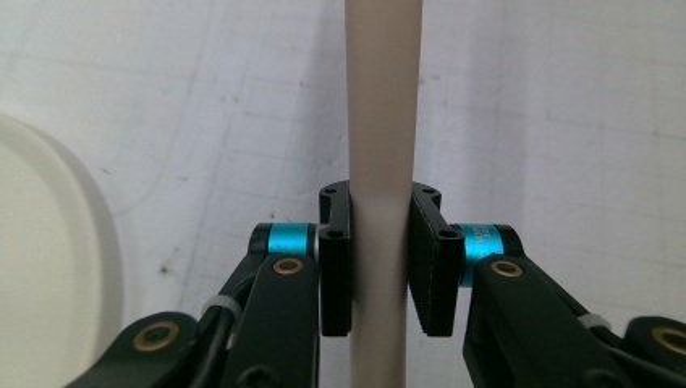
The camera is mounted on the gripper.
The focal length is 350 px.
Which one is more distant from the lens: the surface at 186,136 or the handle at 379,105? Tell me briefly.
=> The surface at 186,136.
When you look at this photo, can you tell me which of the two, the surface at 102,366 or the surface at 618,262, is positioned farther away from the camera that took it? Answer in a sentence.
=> The surface at 618,262 lies farther out.
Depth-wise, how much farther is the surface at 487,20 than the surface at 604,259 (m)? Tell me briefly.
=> Close to 0.033 metres.
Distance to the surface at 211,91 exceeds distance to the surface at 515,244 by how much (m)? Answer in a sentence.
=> The gap is 0.098 metres.
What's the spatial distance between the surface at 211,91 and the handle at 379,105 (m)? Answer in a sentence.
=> It's about 0.131 metres.
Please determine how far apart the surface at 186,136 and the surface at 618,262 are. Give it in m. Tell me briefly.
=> About 0.204 metres, straight-line.
